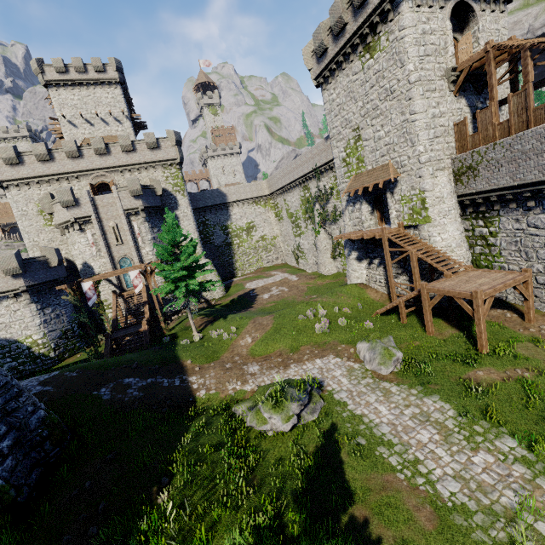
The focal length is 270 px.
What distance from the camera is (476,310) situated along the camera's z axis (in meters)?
13.2

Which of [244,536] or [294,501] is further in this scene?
[294,501]

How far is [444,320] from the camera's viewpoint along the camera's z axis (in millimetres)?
17312

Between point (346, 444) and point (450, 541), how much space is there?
12.9 ft

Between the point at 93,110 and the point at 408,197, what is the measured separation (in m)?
48.1

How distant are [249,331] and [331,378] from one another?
9.08 meters

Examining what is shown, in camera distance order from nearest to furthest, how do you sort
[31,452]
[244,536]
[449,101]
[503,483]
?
1. [244,536]
2. [503,483]
3. [31,452]
4. [449,101]

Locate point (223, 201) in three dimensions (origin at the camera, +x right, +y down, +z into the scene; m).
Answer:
(-8.52, -12.37, 47.41)

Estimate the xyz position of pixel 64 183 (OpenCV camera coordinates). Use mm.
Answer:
(-25166, -10756, 32938)

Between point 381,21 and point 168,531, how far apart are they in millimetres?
28007

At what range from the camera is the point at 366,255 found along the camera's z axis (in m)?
26.5

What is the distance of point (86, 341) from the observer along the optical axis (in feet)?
105

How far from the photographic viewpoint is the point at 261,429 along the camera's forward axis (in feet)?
38.7

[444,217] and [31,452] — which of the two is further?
[444,217]

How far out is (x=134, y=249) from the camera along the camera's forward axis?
3262cm

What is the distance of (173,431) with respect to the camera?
12203mm

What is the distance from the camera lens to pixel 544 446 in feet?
28.0

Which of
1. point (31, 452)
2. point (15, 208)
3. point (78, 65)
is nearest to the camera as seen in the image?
point (31, 452)

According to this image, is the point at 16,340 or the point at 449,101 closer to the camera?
the point at 449,101

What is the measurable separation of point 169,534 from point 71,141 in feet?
129

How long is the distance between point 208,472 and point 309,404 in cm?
515

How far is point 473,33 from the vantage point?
18953mm

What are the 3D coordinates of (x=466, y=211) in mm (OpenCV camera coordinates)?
(13541, -4256, 19047)
